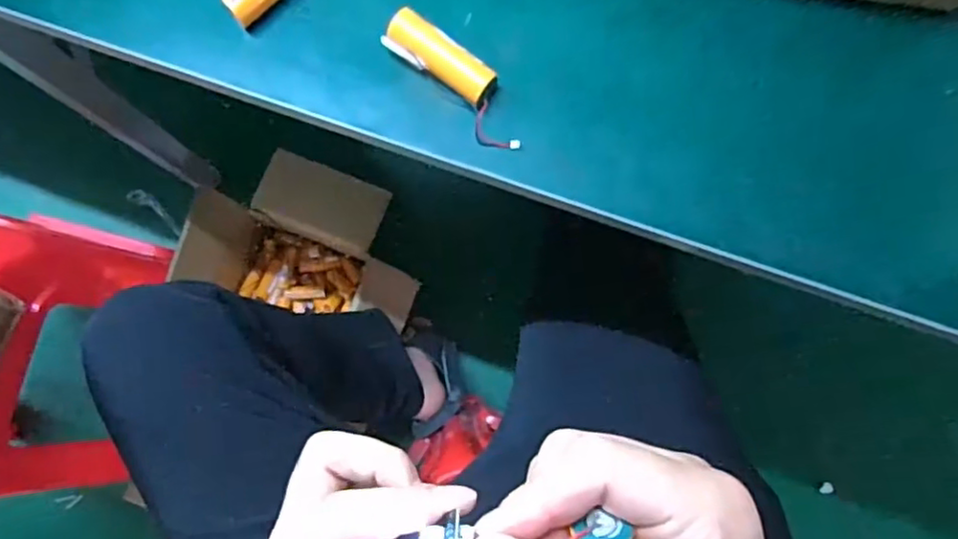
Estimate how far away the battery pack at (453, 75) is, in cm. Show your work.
Edges: (392, 16), (520, 147)
Actual span ≈ 11.1 cm
Span in the image = √((520 − 392)² + (147 − 16)²) = 183 px
Focal length ≈ 640 px
Depth = focal length × actual span ÷ span in the image = 640 × 11.1 ÷ 183 = 38.8 cm
